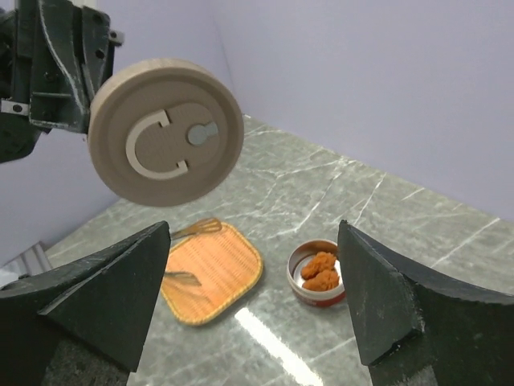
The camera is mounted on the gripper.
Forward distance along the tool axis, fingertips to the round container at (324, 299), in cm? 12
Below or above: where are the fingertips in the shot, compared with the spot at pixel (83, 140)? Below.
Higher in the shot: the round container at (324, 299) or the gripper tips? The gripper tips.
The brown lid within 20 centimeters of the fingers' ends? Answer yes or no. Yes.
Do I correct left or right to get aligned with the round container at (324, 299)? right
